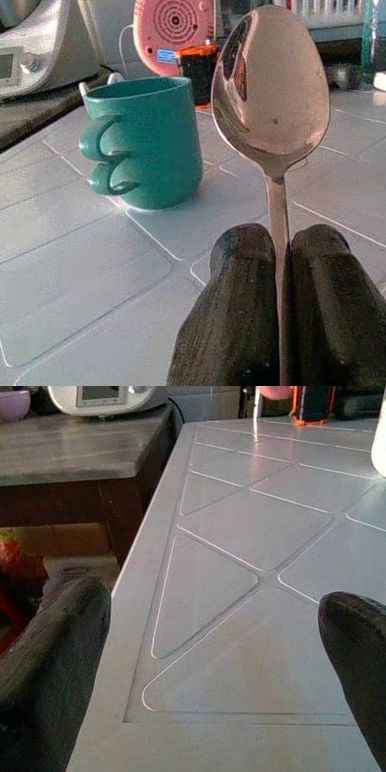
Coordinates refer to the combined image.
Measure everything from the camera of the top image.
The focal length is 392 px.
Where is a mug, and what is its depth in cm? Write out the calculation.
Location: (143, 140)
Endpoints: (81, 152), (198, 138)
Span in pixels = sqrt((198 - 81)^2 + (152 - 138)^2) = 118 px
Physical span ≈ 8.5 cm
Depth = focal length * physical span / span in pixels = 392 * 8.5 / 118 = 28.2 cm
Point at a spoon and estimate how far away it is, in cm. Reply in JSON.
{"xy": [271, 97], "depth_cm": 12.6}
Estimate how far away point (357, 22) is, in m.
0.668
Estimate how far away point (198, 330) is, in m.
0.064
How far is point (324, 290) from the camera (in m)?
0.070
